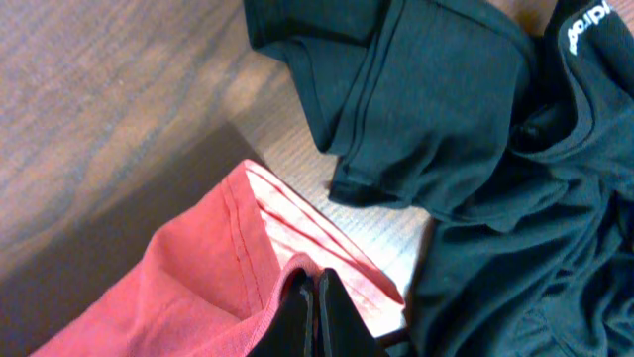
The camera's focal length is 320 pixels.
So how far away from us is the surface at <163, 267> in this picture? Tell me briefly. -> Somewhere near 0.213 metres.
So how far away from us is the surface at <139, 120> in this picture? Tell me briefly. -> Somewhere near 0.211 metres.
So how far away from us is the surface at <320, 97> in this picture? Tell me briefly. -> Somewhere near 0.212 metres.
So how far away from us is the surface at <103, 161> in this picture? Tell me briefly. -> Somewhere near 0.213 metres.
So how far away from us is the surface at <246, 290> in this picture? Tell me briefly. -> Somewhere near 0.218 metres.
